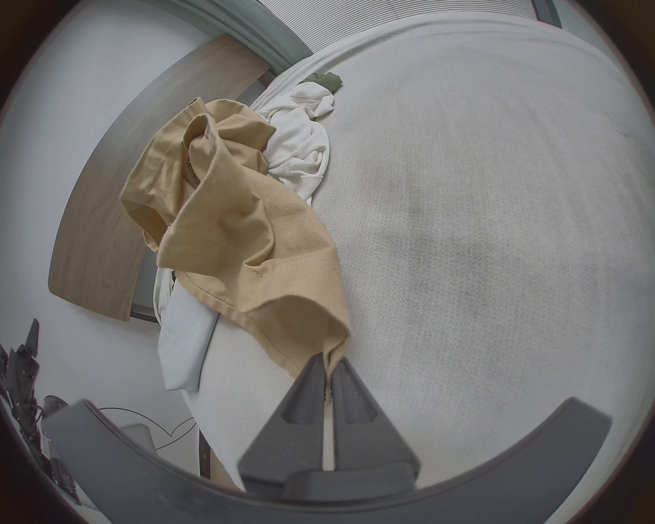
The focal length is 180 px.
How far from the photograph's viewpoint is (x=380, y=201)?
0.383 feet

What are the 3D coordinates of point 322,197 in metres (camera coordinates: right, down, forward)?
(-0.004, -0.057, 0.150)

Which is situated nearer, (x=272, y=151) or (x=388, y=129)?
(x=388, y=129)

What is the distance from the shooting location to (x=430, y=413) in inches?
2.43

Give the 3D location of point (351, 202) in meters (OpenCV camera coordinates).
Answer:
(0.019, -0.046, 0.130)

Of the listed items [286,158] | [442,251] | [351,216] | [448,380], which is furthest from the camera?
[286,158]

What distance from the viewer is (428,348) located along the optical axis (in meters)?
0.074

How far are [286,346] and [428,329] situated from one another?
0.292 ft

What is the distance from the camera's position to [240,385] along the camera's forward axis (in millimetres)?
135

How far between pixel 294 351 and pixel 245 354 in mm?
66

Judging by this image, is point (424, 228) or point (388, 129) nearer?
point (424, 228)

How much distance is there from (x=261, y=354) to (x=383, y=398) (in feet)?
0.332

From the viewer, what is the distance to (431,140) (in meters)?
0.105

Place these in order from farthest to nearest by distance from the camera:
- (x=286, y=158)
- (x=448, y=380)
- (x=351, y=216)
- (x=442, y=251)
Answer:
(x=286, y=158), (x=351, y=216), (x=442, y=251), (x=448, y=380)

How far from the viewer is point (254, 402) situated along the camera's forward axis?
4.72 inches

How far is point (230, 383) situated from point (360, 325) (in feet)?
0.499

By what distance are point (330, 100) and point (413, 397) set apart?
1.079ft

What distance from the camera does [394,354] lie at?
8.1 cm

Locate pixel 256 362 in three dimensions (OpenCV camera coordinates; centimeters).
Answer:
(-6.0, 8.5, 13.3)

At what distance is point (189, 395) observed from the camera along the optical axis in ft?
0.642

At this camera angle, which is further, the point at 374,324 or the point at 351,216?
the point at 351,216

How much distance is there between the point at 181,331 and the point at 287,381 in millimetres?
204

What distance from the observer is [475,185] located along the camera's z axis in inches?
3.18
